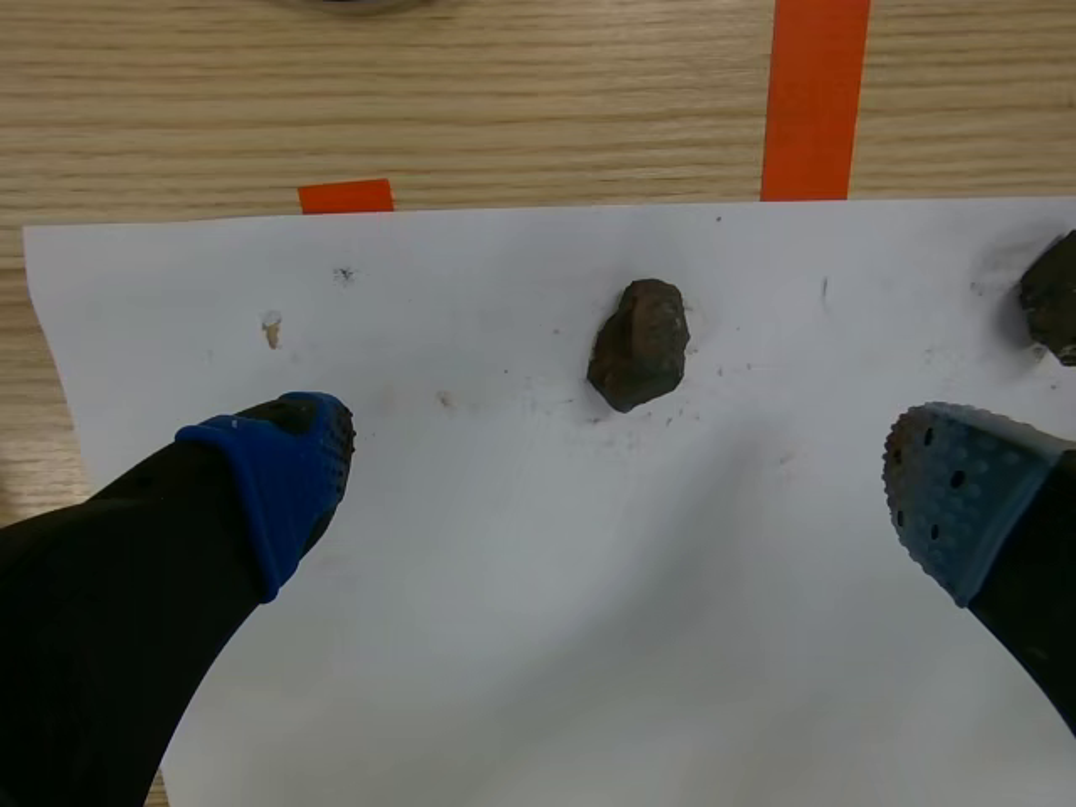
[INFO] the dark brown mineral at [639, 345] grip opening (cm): 2.1
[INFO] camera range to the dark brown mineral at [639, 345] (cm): 13.7
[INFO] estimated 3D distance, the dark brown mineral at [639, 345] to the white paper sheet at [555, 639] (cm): 9.2
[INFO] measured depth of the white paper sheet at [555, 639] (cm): 18.5
